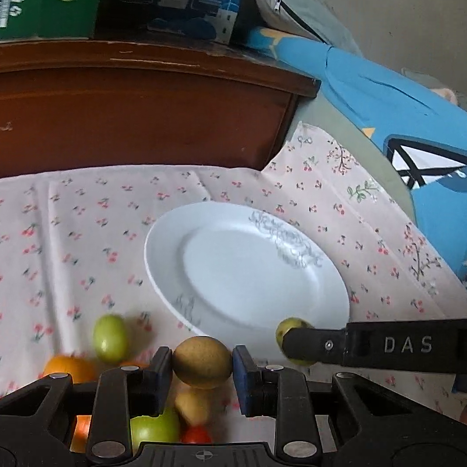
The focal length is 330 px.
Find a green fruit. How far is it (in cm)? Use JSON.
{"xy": [111, 337], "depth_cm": 21.0}
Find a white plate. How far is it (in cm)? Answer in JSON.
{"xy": [232, 270], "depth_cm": 31.0}
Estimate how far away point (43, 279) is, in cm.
25.3
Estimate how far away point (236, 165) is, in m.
0.467
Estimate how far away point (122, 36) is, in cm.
29.4
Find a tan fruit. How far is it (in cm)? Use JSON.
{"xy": [200, 359], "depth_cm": 13.8}
